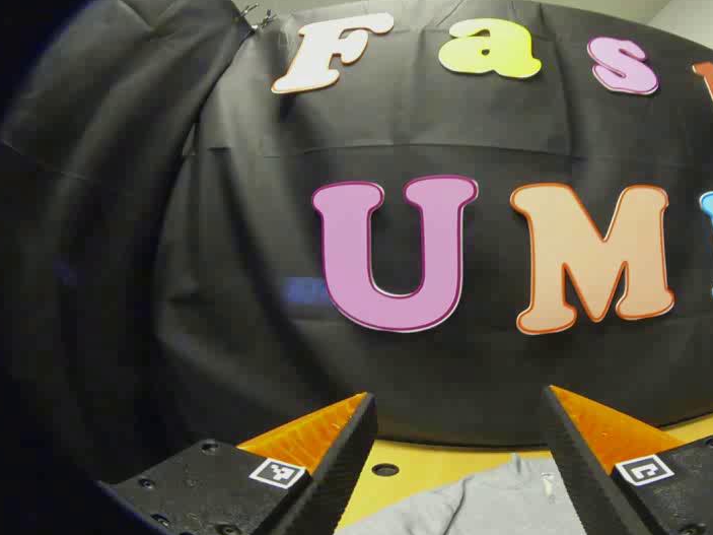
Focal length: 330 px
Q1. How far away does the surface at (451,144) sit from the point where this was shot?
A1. 56 cm

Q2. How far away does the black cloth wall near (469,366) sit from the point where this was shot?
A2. 56 cm

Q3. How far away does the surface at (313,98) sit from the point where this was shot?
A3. 67 cm

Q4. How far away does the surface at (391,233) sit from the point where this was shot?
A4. 59 cm

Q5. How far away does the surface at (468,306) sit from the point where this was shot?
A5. 55 cm

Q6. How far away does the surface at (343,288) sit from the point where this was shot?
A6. 62 cm

